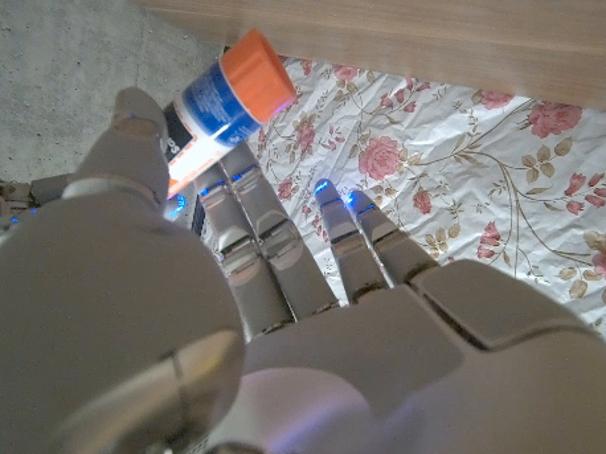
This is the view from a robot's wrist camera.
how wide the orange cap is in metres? The real-world width of the orange cap is close to 0.018 metres.
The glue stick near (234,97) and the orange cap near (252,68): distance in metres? Taking depth into account, the glue stick near (234,97) and the orange cap near (252,68) are 0.011 metres apart.
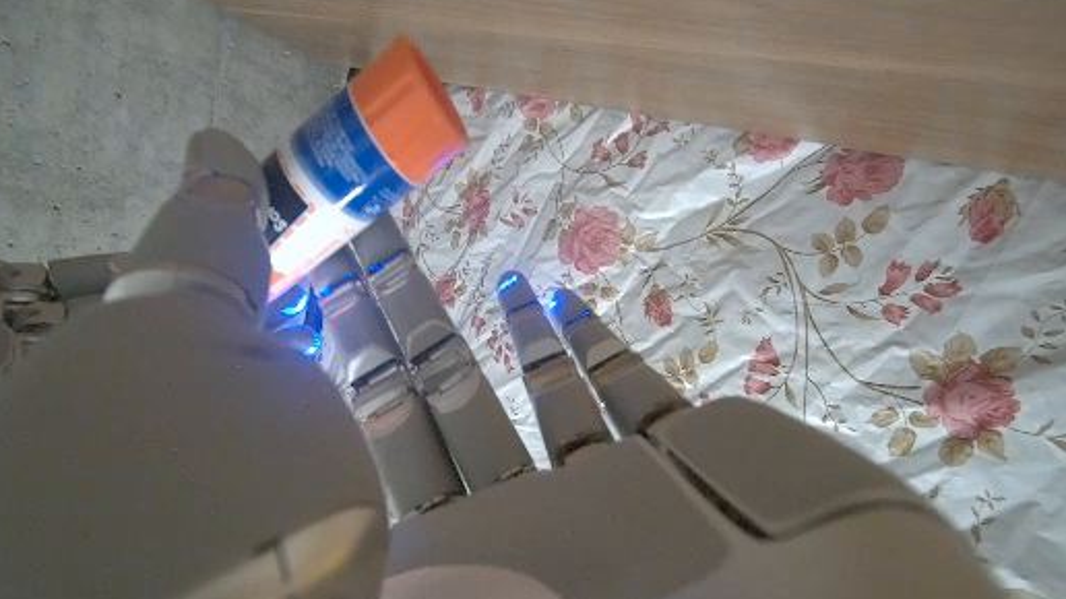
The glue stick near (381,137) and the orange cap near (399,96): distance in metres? Taking depth into account, the glue stick near (381,137) and the orange cap near (399,96) are 0.009 metres apart.
